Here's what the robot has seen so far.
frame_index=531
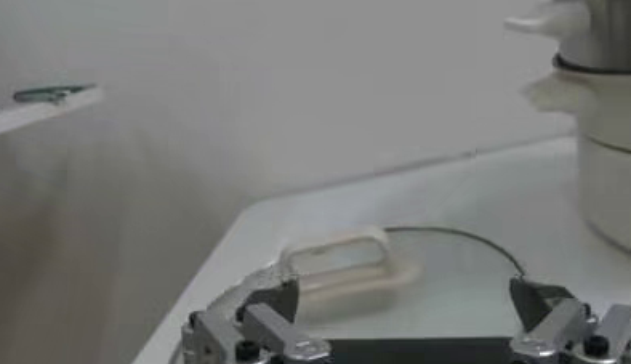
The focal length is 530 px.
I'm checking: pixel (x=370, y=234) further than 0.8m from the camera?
No.
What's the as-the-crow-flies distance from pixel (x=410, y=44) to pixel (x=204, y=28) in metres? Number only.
0.282
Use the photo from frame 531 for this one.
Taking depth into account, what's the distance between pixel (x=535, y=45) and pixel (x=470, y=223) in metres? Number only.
0.295
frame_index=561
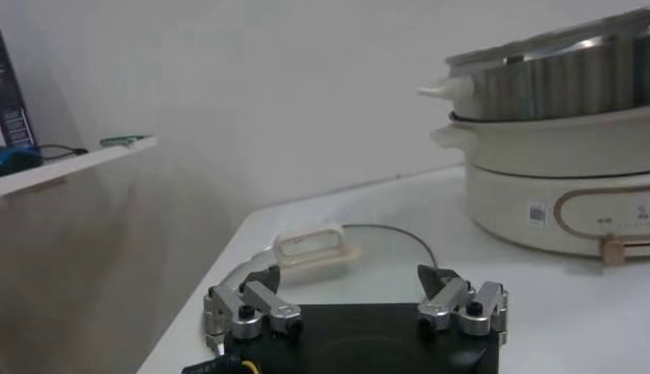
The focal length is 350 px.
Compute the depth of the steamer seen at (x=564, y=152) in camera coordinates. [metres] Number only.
0.310
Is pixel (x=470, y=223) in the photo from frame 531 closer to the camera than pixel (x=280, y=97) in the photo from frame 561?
Yes.
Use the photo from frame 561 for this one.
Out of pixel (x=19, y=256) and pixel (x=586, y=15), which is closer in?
pixel (x=586, y=15)
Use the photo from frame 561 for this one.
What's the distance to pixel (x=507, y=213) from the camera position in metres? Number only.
0.376
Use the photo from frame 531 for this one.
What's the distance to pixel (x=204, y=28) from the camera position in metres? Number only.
0.731
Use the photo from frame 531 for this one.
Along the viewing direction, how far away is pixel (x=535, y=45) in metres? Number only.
0.660
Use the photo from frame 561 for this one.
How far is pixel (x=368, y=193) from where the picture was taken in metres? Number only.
0.691
